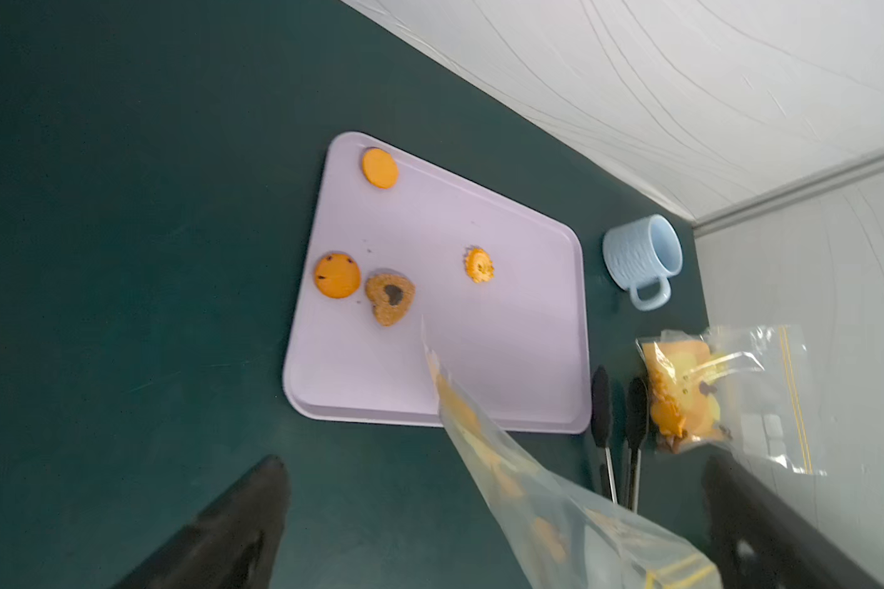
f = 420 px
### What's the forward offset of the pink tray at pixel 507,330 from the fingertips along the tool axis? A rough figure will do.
35 cm.

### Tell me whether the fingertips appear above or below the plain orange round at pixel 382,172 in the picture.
Below.

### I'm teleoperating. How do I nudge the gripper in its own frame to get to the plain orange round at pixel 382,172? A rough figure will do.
Left: 12 cm, down: 5 cm and forward: 38 cm.

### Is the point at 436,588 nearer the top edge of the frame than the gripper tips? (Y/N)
N.

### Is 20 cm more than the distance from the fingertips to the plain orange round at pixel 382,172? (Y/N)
N.

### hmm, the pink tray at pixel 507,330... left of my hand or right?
Right.

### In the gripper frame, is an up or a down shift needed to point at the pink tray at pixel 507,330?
Down.

